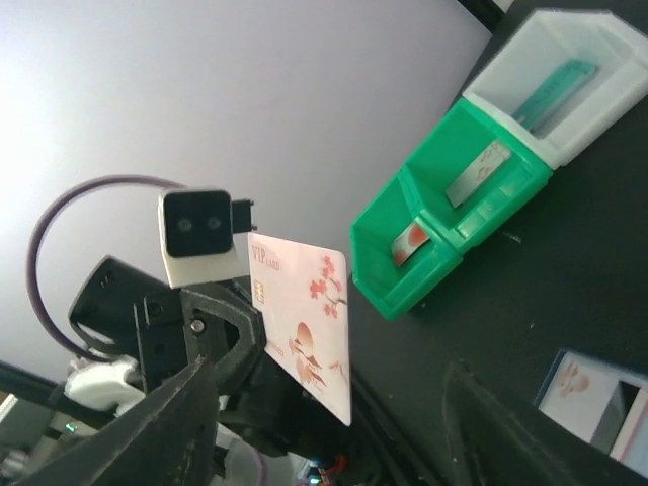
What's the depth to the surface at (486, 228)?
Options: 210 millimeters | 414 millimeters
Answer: 414 millimeters
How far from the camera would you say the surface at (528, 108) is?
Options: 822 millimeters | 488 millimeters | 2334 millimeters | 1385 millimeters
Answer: 488 millimeters
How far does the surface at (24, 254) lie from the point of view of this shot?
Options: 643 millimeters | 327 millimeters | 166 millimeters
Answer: 643 millimeters
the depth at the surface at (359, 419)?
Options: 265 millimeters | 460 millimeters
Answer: 460 millimeters
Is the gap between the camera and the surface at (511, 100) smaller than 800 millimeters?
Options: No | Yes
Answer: Yes
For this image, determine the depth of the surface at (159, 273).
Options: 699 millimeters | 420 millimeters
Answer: 699 millimeters
